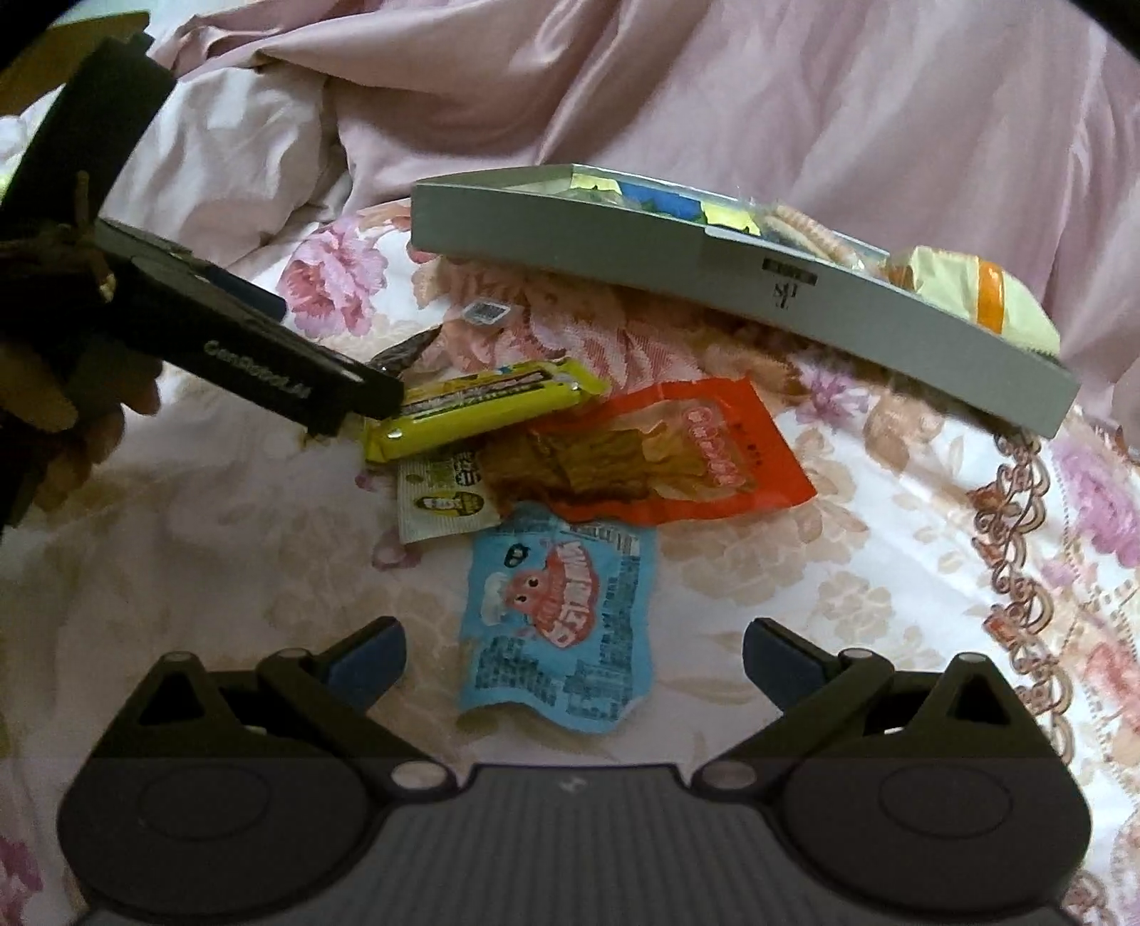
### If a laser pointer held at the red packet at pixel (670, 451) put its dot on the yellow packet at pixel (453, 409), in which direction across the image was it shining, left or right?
left

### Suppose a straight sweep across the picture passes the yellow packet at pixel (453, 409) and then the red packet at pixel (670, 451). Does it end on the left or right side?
right

